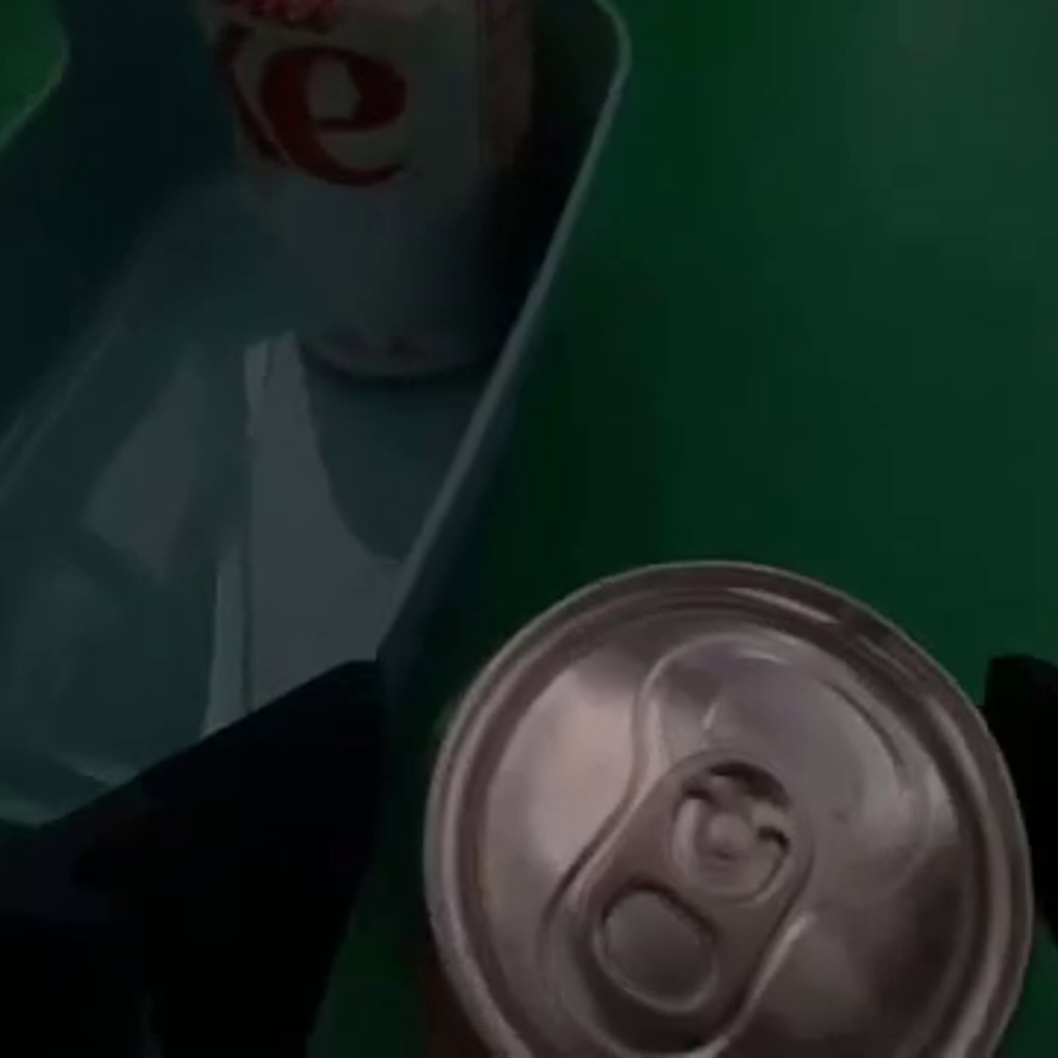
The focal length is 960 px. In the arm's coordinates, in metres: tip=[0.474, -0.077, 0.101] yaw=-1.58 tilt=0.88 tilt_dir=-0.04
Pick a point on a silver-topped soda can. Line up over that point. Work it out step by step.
Silver-topped soda can: pixel (727, 809)
Spot straight below the gripper: (656, 697)
Gap right in the image ≈ 0.004 m
Gap up in the image ≈ -0.017 m
Image right, in the arm's axes = (cos(yaw), sin(yaw)) = (cos(-1.58), sin(-1.58)) = (-0.009, -1.000)
Image up, in the arm's axes = (-sin(yaw), cos(yaw)) = (1.000, -0.009)
Move = gap right × image right + gap up × image up = 0.004 × (-0.009, -1.000) + (-0.017) × (1.000, -0.009) = (-0.017, -0.004) m
Goal = tip + move = (0.474, -0.077) + (-0.017, -0.004) = (0.457, -0.081) m
Length of the move = √((-0.017)² + (-0.004)²) = 0.017 m
Lined up before moving (within 0.02 m)? 0.017 < 0.02, so yes
